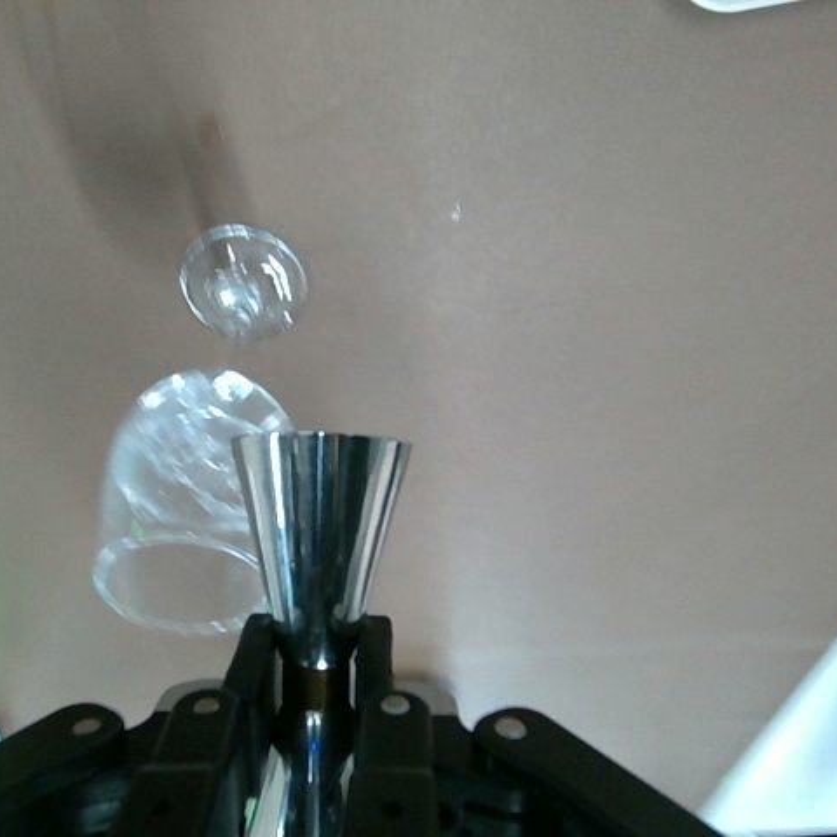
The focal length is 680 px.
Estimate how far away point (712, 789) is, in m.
1.027
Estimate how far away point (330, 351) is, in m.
0.414
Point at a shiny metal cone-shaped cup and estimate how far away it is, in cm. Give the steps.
Location: (321, 489)
Edges: (321, 433), (321, 668)
Size in the image = 668 - 433 = 235 px
Actual size ≈ 5.1 cm
Depth = focal length * actual size / size in the image = 680 * 5.1 / 235 = 14.8 cm
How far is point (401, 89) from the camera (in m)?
0.308
